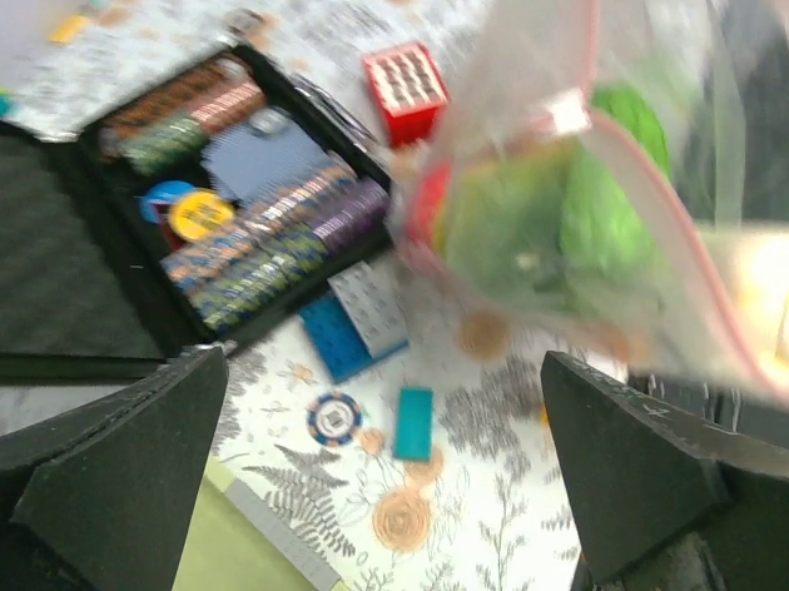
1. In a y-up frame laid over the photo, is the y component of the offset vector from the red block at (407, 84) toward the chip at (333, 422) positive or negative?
negative
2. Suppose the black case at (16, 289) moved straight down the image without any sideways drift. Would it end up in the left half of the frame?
yes
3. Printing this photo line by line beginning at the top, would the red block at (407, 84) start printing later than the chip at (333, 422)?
no
